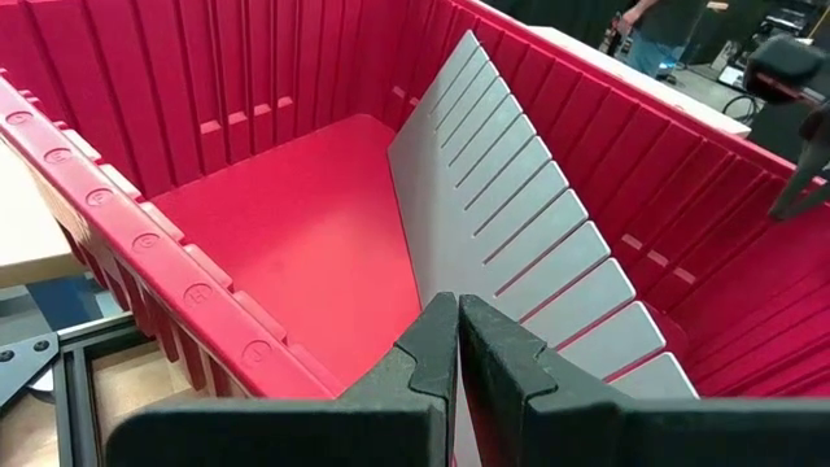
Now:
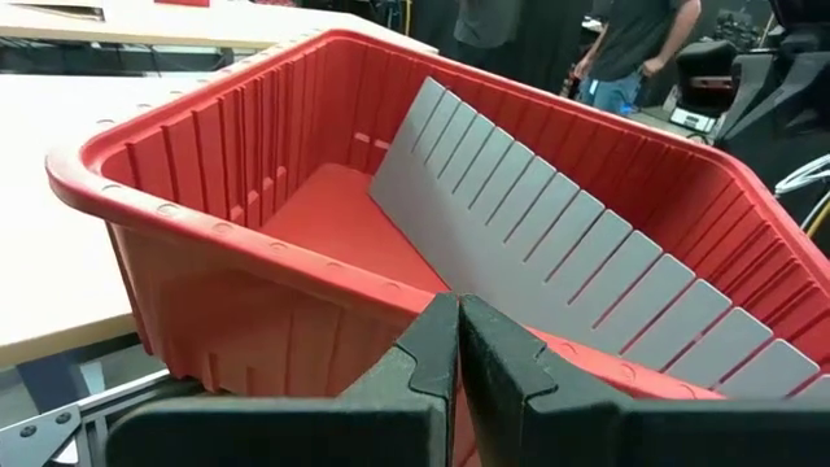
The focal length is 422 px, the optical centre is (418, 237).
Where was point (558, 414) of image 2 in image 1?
on the gripper
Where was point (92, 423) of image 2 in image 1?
[70, 353]
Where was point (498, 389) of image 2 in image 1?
on the gripper
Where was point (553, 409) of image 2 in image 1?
on the gripper
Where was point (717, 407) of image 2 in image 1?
on the gripper
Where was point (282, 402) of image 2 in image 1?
on the gripper
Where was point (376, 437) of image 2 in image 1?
on the gripper
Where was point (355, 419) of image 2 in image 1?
on the gripper
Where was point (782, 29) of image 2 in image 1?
out of view
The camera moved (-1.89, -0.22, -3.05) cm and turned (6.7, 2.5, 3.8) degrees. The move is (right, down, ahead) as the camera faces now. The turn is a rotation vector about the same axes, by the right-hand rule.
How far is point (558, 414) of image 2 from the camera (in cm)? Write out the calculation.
Same point in image 1: it moves with the camera, so can't triangulate
Depth ≈ 4.8 cm
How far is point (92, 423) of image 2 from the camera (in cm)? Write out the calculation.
Same point in image 1: (70, 353)
Lens distortion: small
Corrected for the turn = (70, 353) rotated by (-6.7, -2.5, -3.8) degrees = (32, 440)
Shift in x = 32 - 92 = -60 px
Pixels from centre = 32 - 418 = -386 px
Depth = (focal length * move right - pixels from centre * move ahead) / shift = (422 * (-1.89) - (-386) * (-3.05)) / (-60) = (-797.58 - 1177.3) / (-60) = -1974.88 / (-60) = 32.9 cm
